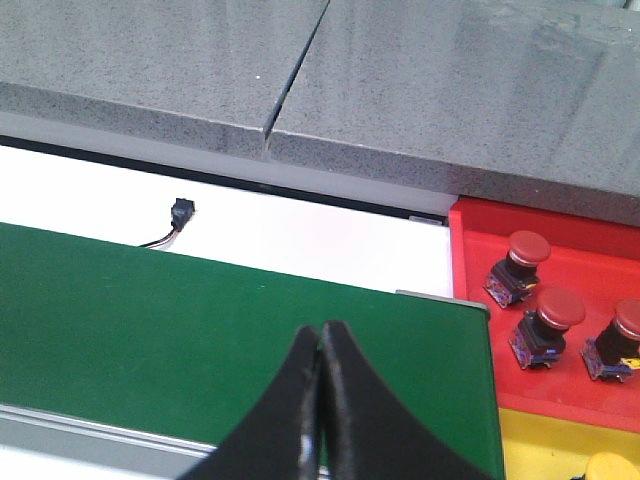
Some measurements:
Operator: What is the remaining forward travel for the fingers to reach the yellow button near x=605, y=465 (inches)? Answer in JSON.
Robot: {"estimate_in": 5.8}
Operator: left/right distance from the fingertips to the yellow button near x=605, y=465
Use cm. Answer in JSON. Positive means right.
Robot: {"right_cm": 18.0}
